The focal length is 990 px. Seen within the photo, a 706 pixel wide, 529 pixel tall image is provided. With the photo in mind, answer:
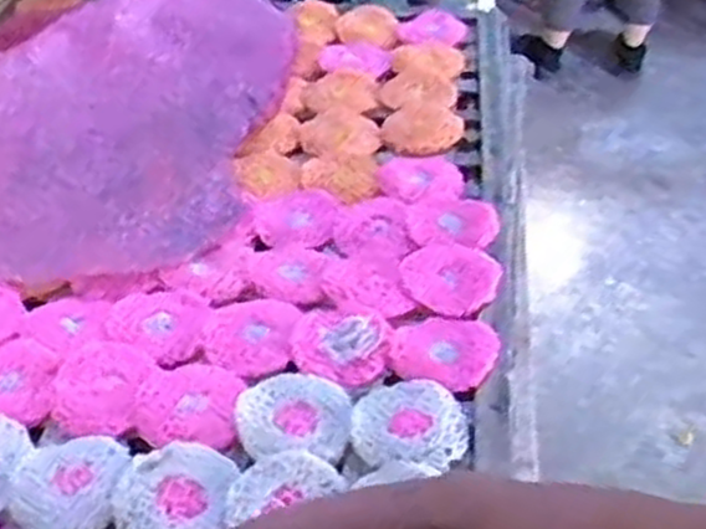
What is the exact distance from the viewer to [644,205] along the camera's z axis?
7.955ft

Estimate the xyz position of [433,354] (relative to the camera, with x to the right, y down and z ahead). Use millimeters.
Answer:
(57, 64, 699)

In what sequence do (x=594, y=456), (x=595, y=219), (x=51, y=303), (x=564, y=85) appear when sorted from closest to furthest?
(x=51, y=303) → (x=594, y=456) → (x=595, y=219) → (x=564, y=85)

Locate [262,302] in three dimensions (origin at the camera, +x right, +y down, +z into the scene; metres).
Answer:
(-0.068, 0.029, 0.748)

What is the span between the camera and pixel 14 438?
0.645 metres

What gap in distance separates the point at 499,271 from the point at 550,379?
1.223m

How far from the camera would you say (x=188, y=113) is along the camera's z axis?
0.955 meters

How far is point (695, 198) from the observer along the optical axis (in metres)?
2.462

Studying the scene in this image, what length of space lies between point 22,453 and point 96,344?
0.101 m

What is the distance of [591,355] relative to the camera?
79.40 inches

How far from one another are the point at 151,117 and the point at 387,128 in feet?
0.739

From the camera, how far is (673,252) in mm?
2298

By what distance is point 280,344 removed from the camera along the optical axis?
708 mm

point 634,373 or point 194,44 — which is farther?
point 634,373

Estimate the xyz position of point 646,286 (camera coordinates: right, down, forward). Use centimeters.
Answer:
(65.2, 4.8, 217.6)

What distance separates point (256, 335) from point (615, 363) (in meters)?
1.434

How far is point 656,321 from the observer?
82.43 inches

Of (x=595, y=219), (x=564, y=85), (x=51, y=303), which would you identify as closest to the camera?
(x=51, y=303)

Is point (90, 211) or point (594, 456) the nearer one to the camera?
point (90, 211)

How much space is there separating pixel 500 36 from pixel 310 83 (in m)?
0.248

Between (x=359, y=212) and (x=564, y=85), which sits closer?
(x=359, y=212)

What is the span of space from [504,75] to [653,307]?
3.987 ft

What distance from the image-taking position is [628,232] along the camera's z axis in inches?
91.81
